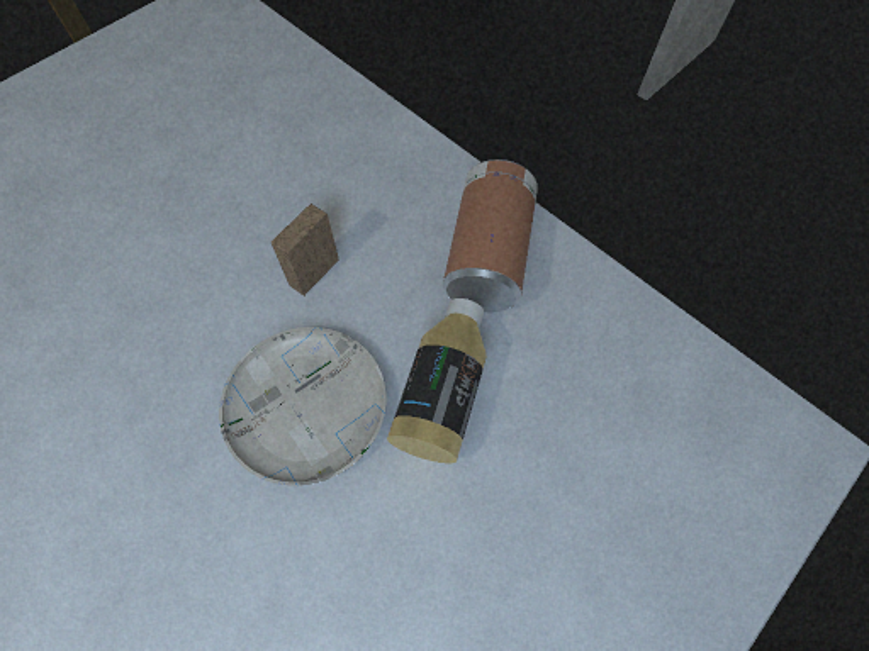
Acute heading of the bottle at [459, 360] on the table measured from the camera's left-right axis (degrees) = 73
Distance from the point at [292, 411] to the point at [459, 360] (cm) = 14.3
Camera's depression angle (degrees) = 64
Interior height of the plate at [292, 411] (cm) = 1.2
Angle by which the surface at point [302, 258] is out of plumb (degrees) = 0
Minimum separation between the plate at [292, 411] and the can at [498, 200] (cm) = 8.2
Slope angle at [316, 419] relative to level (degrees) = 0
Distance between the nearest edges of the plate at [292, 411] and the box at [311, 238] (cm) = 3.8
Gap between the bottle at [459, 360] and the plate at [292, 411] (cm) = 1.2
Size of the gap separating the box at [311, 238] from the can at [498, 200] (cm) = 10.1
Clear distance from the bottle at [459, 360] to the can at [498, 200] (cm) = 1.0
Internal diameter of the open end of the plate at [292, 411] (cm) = 12.6
